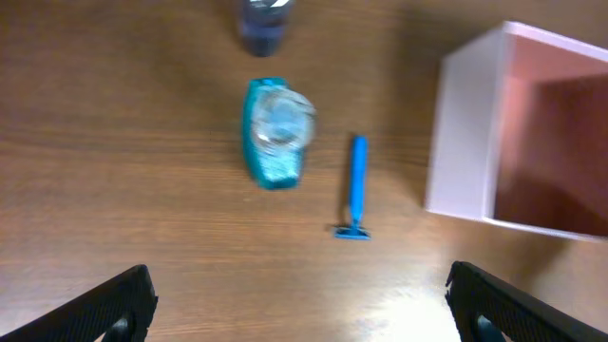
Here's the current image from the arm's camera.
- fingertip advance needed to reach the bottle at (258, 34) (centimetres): 23.8
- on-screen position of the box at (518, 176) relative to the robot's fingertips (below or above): above
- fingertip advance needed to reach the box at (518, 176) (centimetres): 28.4
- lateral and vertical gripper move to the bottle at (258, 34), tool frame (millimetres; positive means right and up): [-42, 61]
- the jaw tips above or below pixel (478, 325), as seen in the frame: above
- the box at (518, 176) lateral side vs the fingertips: right
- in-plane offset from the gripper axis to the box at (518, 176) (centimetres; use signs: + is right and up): [27.6, -10.8]
